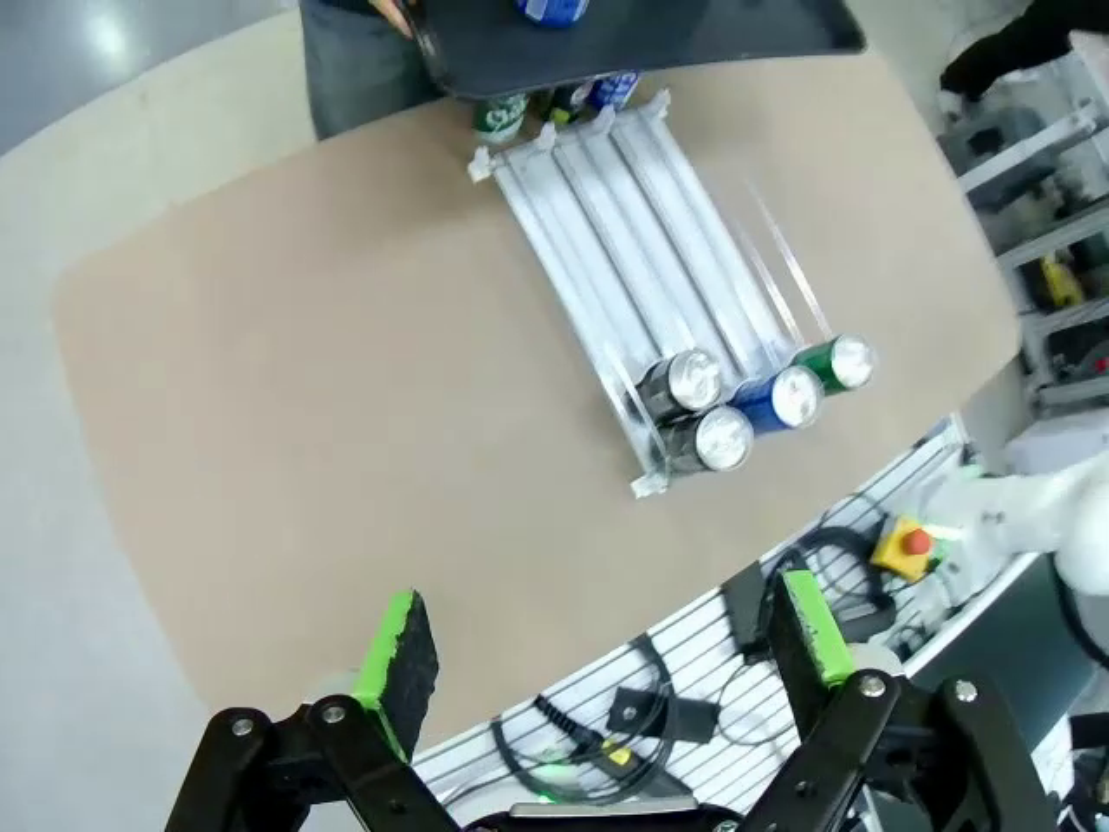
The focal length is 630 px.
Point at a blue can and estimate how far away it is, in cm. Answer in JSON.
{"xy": [780, 403], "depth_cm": 50.7}
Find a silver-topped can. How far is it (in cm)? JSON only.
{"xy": [683, 385], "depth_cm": 50.6}
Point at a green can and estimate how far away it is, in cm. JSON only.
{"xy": [844, 363], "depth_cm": 52.7}
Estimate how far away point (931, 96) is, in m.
1.975
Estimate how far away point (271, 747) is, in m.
0.092
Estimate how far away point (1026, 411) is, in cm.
197.9
